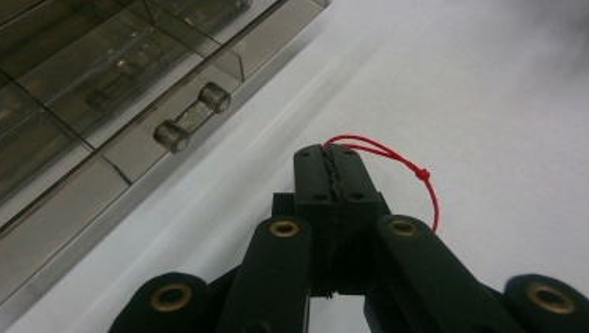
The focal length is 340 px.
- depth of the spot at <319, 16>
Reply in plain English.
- In camera coordinates, the spot at <319, 16> has a depth of 24.4 centimetres.
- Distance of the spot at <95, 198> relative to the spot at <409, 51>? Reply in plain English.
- The Euclidean distance from the spot at <409, 51> to the spot at <95, 198> measures 19.9 centimetres.
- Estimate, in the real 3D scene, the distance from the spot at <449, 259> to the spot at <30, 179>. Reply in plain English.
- Measured point to point, the spot at <449, 259> and the spot at <30, 179> are 20.5 centimetres apart.
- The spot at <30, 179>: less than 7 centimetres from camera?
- no
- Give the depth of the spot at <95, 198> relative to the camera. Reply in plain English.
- The z-distance from the camera to the spot at <95, 198> is 12.9 centimetres.
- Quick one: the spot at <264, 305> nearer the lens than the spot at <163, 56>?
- yes
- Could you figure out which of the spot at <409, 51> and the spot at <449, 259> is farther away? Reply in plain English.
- Of the spot at <409, 51> and the spot at <449, 259>, the more remote from the camera is the spot at <409, 51>.
